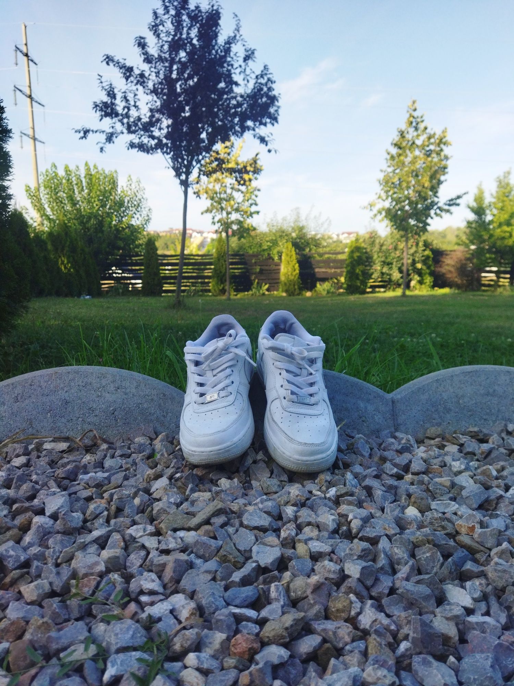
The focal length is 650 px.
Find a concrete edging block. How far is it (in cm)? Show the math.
Location: (358, 404)
Endpoints: (322, 374), (391, 428)
Size in pixels = √((391 - 322)² + (428 - 374)²) = 88 px
Real size ≈ 14.8 cm
Depth = focal length × real size / size in pixels = 650 × 14.8 / 88 = 109.3 cm
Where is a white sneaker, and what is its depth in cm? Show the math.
Location: (295, 395)
Endpoints: (280, 310), (309, 470)
Size in pixels = √((309 - 280)² + (470 - 310)²) = 163 px
Real size ≈ 23.3 cm
Depth = focal length × real size / size in pixels = 650 × 23.3 / 163 = 92.9 cm
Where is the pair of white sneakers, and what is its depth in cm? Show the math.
Location: (281, 384)
Endpoints: (185, 361), (336, 432)
Size in pixels = √((336 - 185)² + (432 - 361)²) = 167 px
Real size ≈ 23.9 cm
Depth = focal length × real size / size in pixels = 650 × 23.9 / 167 = 93.0 cm
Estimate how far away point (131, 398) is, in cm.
106.9
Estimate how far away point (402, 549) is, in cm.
71.9
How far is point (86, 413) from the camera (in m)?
1.066
